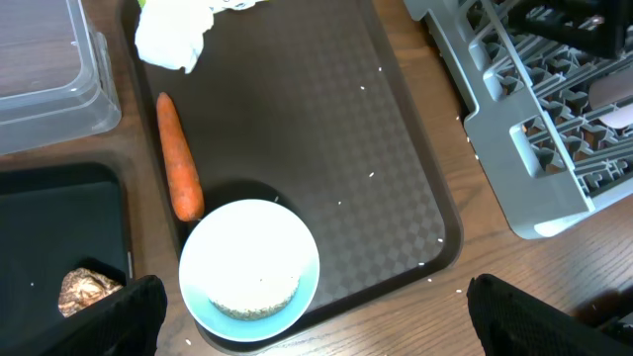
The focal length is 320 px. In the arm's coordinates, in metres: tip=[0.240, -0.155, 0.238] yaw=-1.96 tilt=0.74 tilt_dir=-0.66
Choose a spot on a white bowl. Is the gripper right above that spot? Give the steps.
White bowl: pixel (250, 269)
Going straight down, the gripper lands at: (261, 270)
Offset right in the picture ≈ -0.010 m
Offset up in the picture ≈ 0.000 m
Picture right, in the arm's axes = (cos(yaw), sin(yaw)) = (cos(-1.96), sin(-1.96)) = (-0.379, -0.925)
Picture up, in the arm's axes = (-sin(yaw), cos(yaw)) = (0.925, -0.379)
Move = offset right * picture right + offset up * picture up = -0.010 * (-0.379, -0.925) + 0.000 * (0.925, -0.379) = (0.004, 0.009) m
Goal = tip + move = (0.240, -0.155) + (0.004, 0.009) = (0.244, -0.146) m
Distance to move = sqrt(0.004^2 + 0.009^2) = 0.010 m
Lined up (within 0.02 m)? 0.010 < 0.02, so yes
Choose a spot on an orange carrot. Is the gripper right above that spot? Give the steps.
Orange carrot: pixel (180, 170)
Going straight down, the gripper lands at: (261, 270)
Offset right in the picture ≈ -0.082 m
Offset up in the picture ≈ 0.091 m
Picture right, in the arm's axes = (cos(yaw), sin(yaw)) = (cos(-1.96), sin(-1.96)) = (-0.379, -0.925)
Picture up, in the arm's axes = (-sin(yaw), cos(yaw)) = (0.925, -0.379)
Move = offset right * picture right + offset up * picture up = -0.082 * (-0.379, -0.925) + 0.091 * (0.925, -0.379) = (0.115, 0.041) m
Goal = tip + move = (0.240, -0.155) + (0.115, 0.041) = (0.355, -0.114) m
Distance to move = sqrt(0.115^2 + 0.041^2) = 0.122 m
Lined up (within 0.02 m)? 0.122 >= 0.02, so no
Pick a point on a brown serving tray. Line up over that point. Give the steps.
Brown serving tray: pixel (336, 129)
Going straight down, the gripper lands at: (261, 270)
Offset right in the picture ≈ 0.080 m
Offset up in the picture ≈ 0.159 m
Picture right, in the arm's axes = (cos(yaw), sin(yaw)) = (cos(-1.96), sin(-1.96)) = (-0.379, -0.925)
Picture up, in the arm's axes = (-sin(yaw), cos(yaw)) = (0.925, -0.379)
Move = offset right * picture right + offset up * picture up = 0.080 * (-0.379, -0.925) + 0.159 * (0.925, -0.379) = (0.117, -0.134) m
Goal = tip + move = (0.240, -0.155) + (0.117, -0.134) = (0.357, -0.289) m
Distance to move = sqrt(0.117^2 + (-0.134)^2) = 0.178 m
Lined up to begin with (within 0.02 m)? 0.178 >= 0.02, so no
